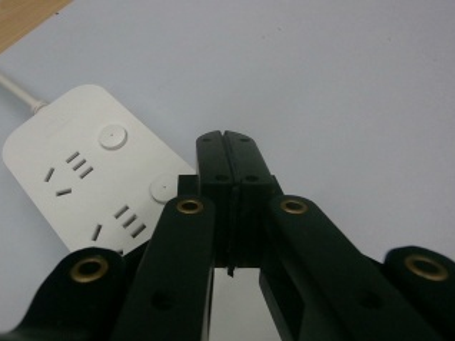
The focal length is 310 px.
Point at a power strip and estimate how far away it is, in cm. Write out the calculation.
Location: (96, 169)
Edges: (47, 218), (142, 123)
Apparent size = sqrt((142 - 47)^2 + (218 - 123)^2) = 134 px
Actual size: about 6.6 cm
Depth = focal length * actual size / apparent size = 310 * 6.6 / 134 = 15.3 cm
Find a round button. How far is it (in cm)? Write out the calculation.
Location: (112, 136)
Edges: (99, 137), (126, 137)
Apparent size = 126 - 99 = 27 px
Actual size: about 1.4 cm
Depth = focal length * actual size / apparent size = 310 * 1.4 / 27 = 16.1 cm
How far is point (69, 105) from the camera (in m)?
0.175
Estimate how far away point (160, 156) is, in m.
0.157
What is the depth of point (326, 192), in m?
0.173
